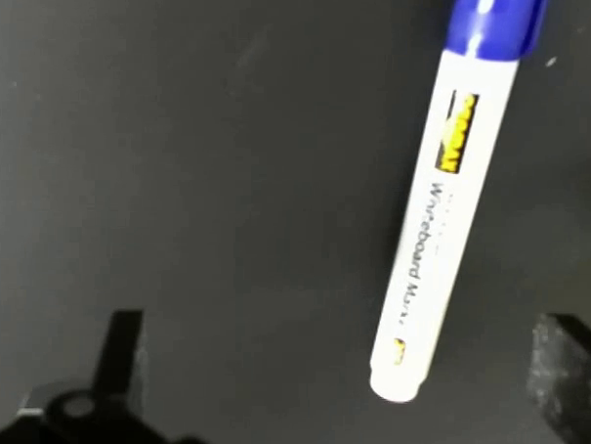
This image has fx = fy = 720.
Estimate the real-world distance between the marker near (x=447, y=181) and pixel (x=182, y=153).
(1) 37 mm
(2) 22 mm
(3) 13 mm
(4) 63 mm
4
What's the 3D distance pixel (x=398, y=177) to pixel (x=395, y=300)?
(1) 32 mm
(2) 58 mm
1
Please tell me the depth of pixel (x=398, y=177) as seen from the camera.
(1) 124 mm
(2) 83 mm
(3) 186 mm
3
